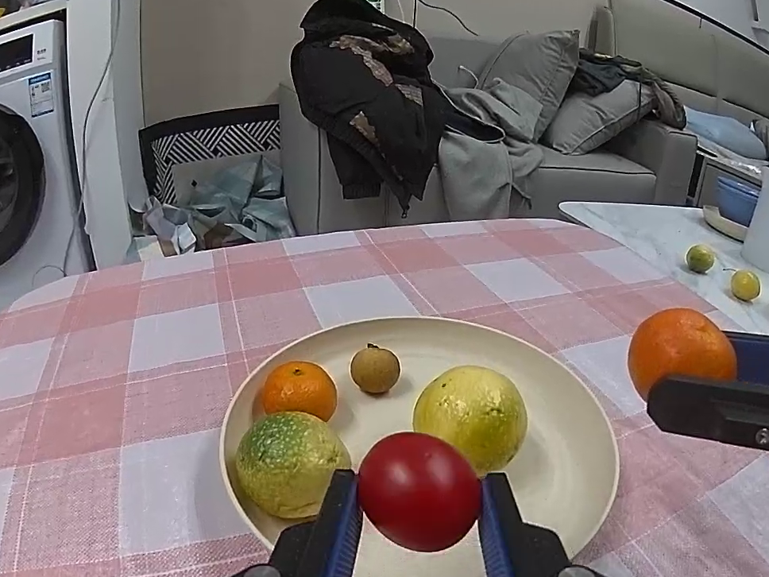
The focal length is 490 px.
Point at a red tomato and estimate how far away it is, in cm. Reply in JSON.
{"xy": [416, 489], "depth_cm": 11.0}
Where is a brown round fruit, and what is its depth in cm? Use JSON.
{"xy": [372, 367], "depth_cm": 27.7}
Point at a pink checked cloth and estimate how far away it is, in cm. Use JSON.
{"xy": [67, 482], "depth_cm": 20.9}
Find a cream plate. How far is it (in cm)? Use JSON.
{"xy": [562, 475], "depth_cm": 24.1}
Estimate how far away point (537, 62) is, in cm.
134.3
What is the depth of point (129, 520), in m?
0.199
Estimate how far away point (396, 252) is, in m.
0.468
